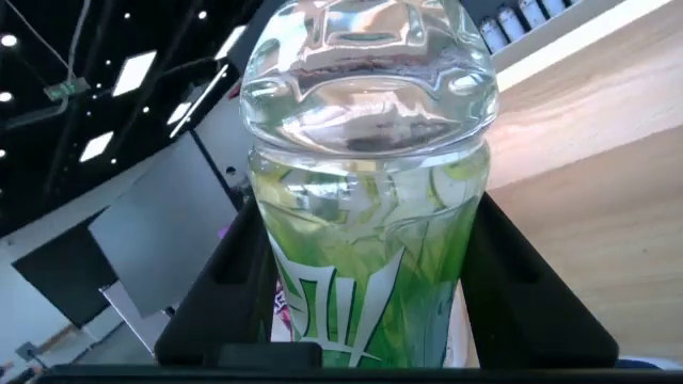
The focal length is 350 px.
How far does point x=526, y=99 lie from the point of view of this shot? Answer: Maybe 0.457 meters.
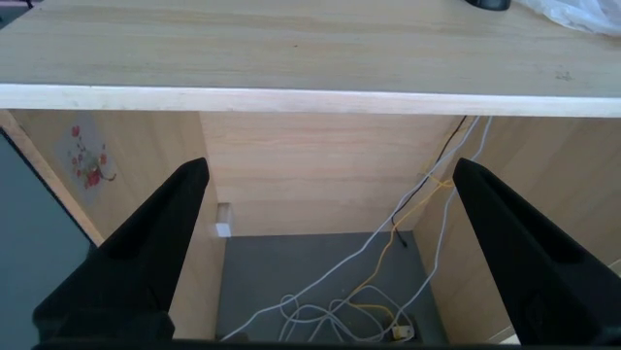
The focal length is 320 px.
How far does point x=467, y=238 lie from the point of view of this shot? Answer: Maybe 0.945 meters.
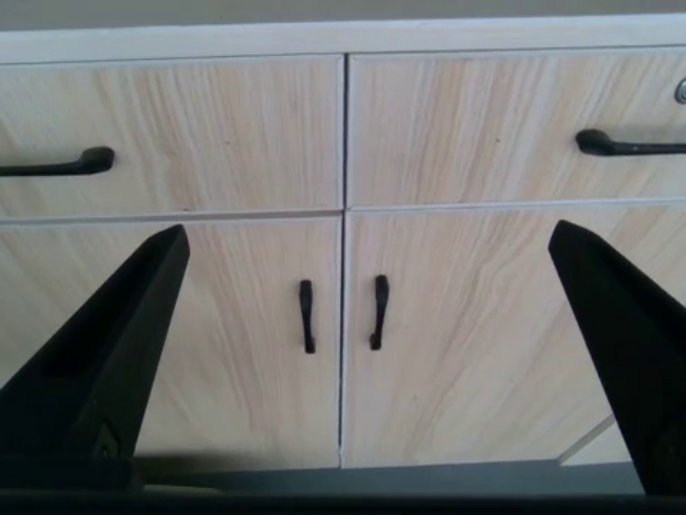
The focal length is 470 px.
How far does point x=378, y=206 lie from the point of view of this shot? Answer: Maybe 0.404 meters.
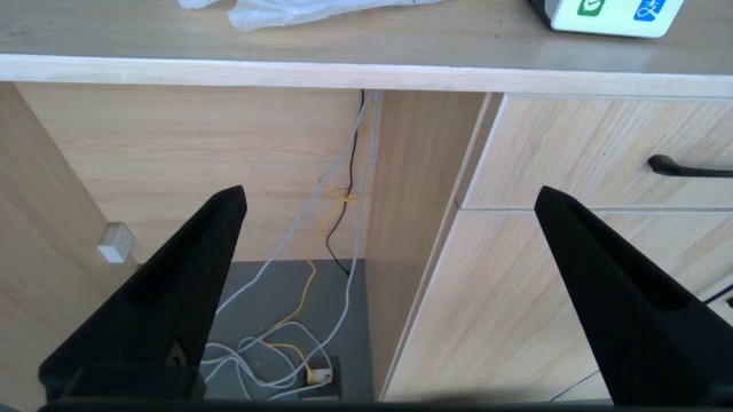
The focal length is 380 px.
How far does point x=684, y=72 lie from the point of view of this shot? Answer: Maybe 0.286 meters.
